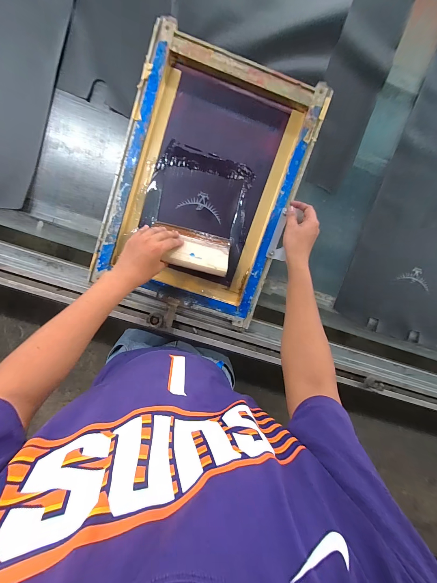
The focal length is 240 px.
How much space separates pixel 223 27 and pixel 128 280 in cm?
58.8

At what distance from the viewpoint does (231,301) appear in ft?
1.989

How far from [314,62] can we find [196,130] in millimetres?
298

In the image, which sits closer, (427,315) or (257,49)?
(257,49)

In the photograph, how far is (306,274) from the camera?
471 mm

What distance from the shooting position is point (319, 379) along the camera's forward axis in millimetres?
389

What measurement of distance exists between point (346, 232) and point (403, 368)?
402mm

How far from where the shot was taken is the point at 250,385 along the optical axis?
1.457m

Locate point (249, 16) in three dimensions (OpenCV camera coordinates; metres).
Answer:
(0.066, -0.595, 0.525)

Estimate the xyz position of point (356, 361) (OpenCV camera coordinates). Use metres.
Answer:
(0.360, 0.184, 0.652)

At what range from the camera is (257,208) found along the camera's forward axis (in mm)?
584

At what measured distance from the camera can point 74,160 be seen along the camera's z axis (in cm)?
53.1

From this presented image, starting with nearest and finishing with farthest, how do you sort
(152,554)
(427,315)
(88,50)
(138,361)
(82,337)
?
1. (152,554)
2. (82,337)
3. (138,361)
4. (88,50)
5. (427,315)

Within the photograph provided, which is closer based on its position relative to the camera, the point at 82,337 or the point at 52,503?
the point at 52,503

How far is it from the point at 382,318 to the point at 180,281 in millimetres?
544

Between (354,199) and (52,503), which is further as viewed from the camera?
(354,199)

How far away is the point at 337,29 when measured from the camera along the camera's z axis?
52.1 cm

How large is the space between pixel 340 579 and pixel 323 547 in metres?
0.017

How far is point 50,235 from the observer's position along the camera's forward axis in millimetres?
559

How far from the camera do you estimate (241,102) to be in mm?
535

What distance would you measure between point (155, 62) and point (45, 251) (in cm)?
110.3

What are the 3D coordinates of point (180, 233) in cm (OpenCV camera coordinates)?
(-8.7, -13.1, 54.6)

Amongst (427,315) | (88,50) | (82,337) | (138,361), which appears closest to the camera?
(82,337)
